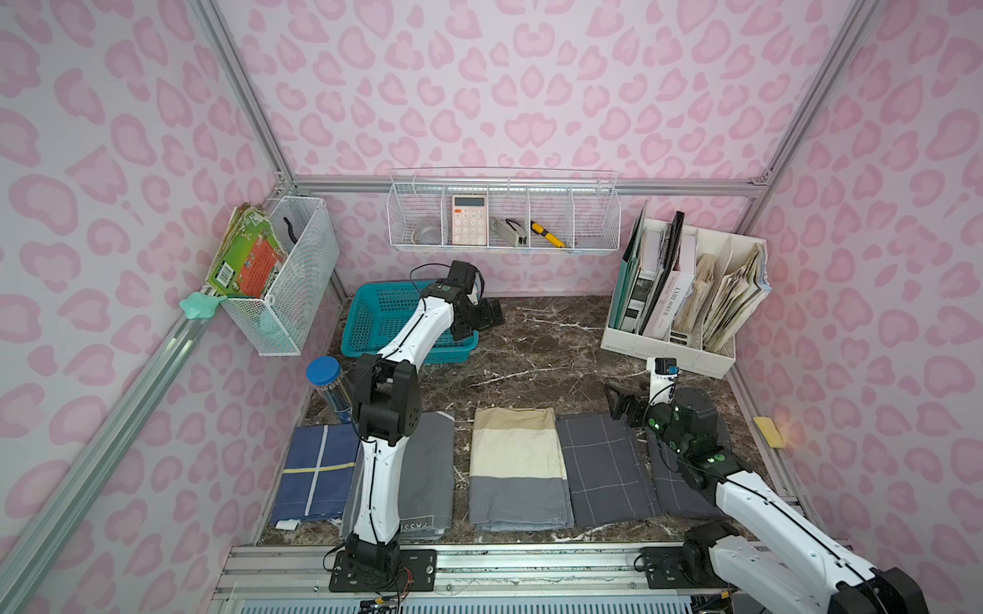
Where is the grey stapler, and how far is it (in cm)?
(513, 235), 91.3 cm
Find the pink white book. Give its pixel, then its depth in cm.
(663, 316), 101.0 cm
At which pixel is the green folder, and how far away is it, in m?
(628, 271), 0.894 m
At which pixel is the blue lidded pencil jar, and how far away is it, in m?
(324, 373), 0.808 m
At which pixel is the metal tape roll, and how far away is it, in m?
(430, 237), 0.987 m
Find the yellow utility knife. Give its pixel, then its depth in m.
(555, 241), 0.990 m
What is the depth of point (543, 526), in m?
0.79
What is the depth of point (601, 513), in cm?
79.5
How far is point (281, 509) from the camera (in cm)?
82.3
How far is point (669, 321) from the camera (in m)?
1.03
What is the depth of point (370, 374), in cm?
58.4
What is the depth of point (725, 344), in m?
1.02
